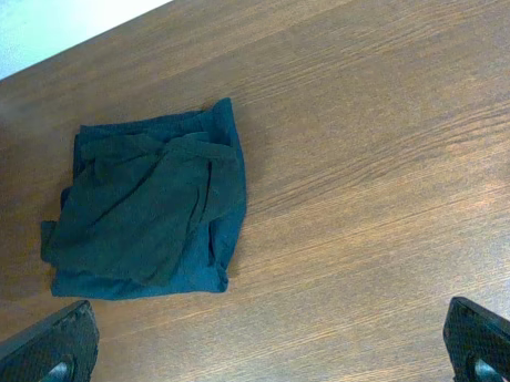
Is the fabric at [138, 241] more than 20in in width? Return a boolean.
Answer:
false
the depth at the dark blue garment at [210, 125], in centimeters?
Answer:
Looks like 52.0cm.
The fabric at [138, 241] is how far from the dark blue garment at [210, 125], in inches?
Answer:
Around 7.5in, point to point.
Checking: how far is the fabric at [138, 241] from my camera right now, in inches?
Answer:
I'd estimate 17.4in.
